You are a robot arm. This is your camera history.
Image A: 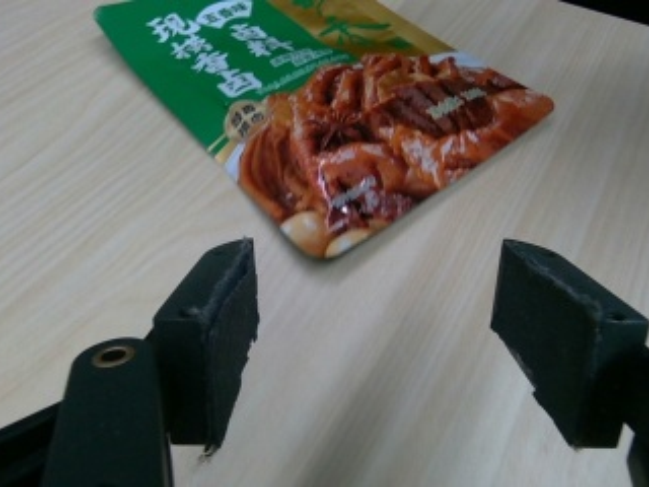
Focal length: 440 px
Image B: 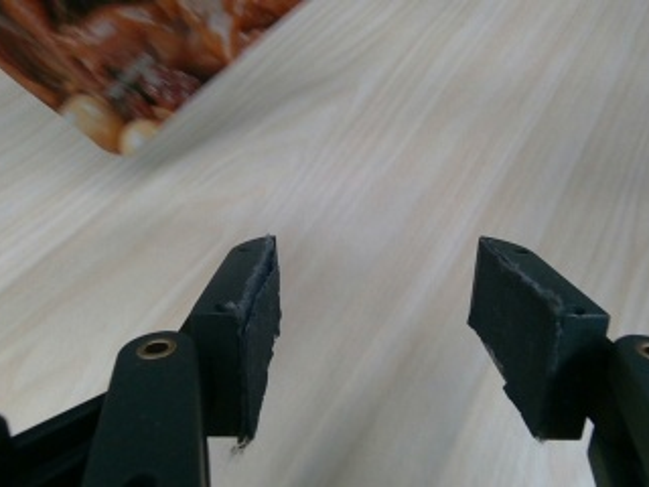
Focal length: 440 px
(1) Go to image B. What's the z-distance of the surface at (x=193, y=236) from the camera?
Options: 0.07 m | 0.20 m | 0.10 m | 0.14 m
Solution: 0.20 m
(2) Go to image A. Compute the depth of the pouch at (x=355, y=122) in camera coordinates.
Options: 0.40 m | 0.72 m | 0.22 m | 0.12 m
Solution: 0.22 m
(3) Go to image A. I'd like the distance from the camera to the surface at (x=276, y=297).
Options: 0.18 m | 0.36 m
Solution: 0.18 m
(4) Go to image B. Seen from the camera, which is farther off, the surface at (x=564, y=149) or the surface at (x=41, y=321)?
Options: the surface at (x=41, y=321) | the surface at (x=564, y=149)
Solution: the surface at (x=564, y=149)
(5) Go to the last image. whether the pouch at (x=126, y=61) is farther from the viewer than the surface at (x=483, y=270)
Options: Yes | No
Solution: Yes
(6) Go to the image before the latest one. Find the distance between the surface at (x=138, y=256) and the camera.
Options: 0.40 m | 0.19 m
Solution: 0.19 m
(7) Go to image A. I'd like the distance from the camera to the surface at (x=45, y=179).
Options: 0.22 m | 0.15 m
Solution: 0.22 m
